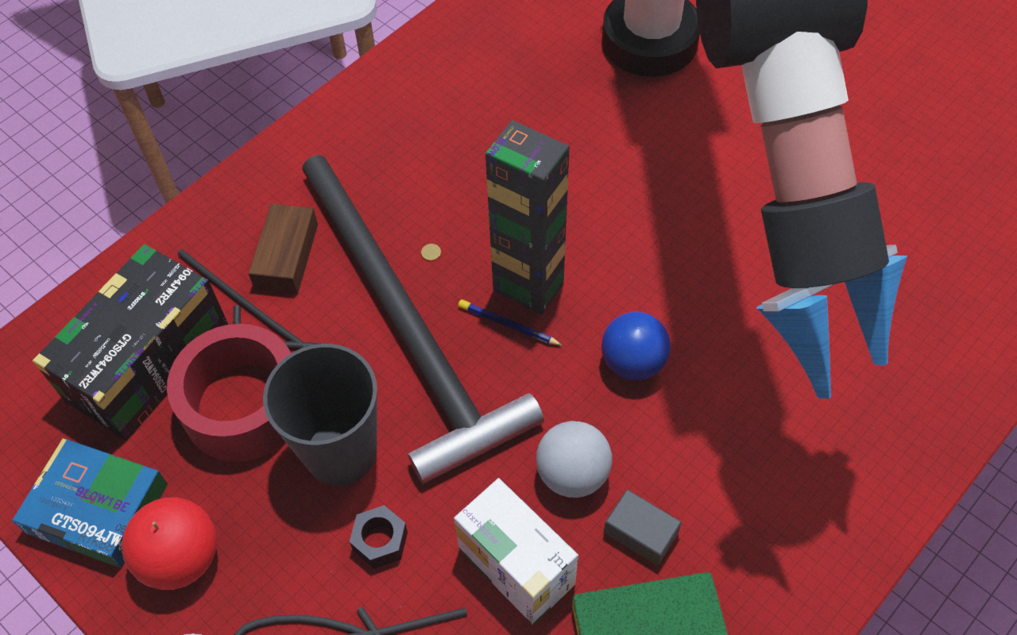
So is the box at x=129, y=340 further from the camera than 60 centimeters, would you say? yes
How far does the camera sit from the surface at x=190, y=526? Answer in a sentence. It's 81.3 centimeters away.
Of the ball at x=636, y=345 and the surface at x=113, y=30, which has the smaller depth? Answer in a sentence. The nearer one is the ball at x=636, y=345.
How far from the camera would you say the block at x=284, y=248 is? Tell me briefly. Somewhere near 97.9 centimeters.
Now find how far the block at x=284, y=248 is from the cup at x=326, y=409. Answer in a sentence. That's roughly 16.6 centimeters.
